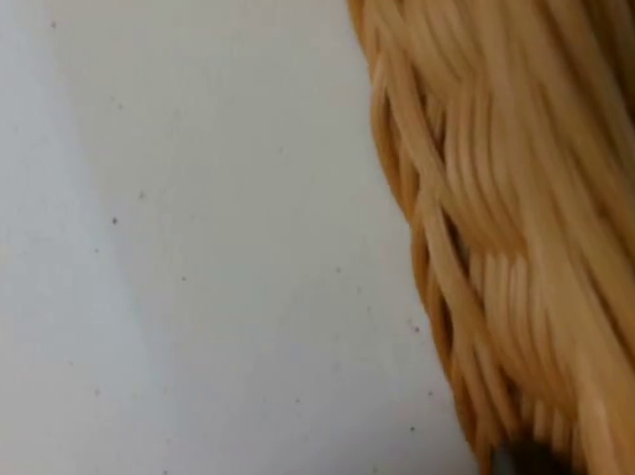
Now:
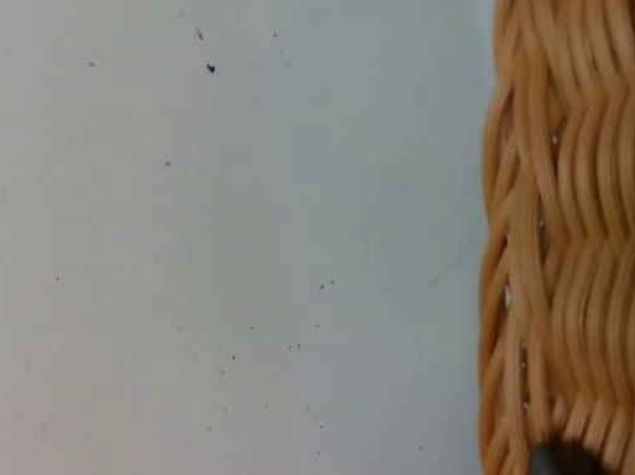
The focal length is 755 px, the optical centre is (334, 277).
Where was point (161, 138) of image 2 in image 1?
out of view
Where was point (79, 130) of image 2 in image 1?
out of view
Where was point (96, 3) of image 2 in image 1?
out of view
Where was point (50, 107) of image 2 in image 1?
out of view
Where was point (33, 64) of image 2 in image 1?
out of view
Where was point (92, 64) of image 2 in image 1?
out of view
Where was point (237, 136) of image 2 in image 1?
out of view
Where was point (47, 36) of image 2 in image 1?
out of view
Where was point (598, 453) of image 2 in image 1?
on the gripper
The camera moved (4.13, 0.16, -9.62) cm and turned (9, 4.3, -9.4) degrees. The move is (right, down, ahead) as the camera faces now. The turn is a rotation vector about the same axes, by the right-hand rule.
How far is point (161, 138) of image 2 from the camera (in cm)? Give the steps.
Match in image 1: out of view, so can't triangulate
Depth by eye ~ 22.5 cm
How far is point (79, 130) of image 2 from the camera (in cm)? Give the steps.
Match in image 1: out of view, so can't triangulate
Depth by eye ~ 21.2 cm
